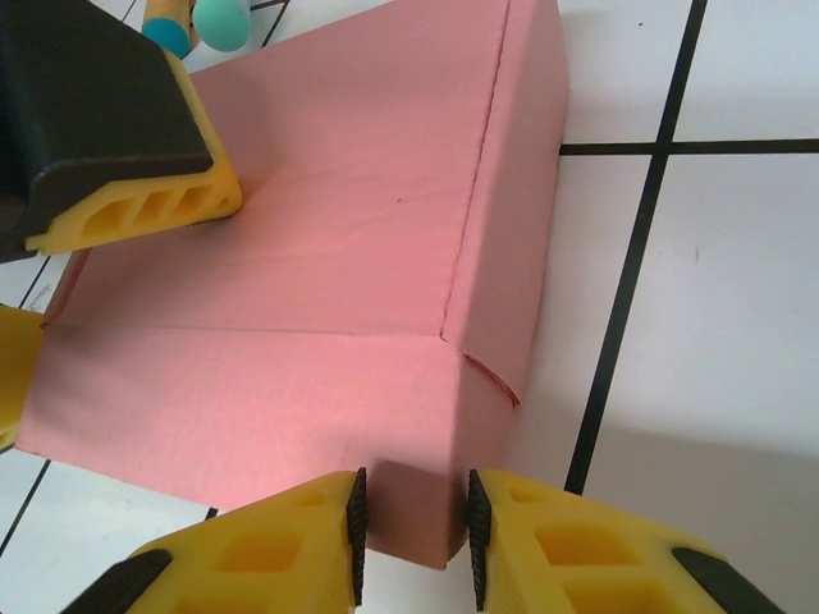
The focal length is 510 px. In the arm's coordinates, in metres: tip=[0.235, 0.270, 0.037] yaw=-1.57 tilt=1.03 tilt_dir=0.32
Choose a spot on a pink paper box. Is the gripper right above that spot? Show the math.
Pink paper box: pixel (346, 325)
Going straight down, the gripper lands at: (420, 498)
Gap right in the picture ~ -0.012 m
Gap up in the picture ~ 0.034 m
Picture right, in the arm's axes = (cos(yaw), sin(yaw)) = (cos(-1.57), sin(-1.57)) = (0.001, -1.000)
Picture up, in the arm's axes = (-sin(yaw), cos(yaw)) = (1.000, 0.001)
Move = gap right * picture right + gap up * picture up = -0.012 * (0.001, -1.000) + 0.034 * (1.000, 0.001) = (0.034, 0.012) m
Goal = tip + move = (0.235, 0.270) + (0.034, 0.012) = (0.269, 0.282) m
Distance to move = sqrt(0.034**2 + 0.012**2) = 0.036 m
Lined up (within 0.02 m)? 0.036 >= 0.02, so no
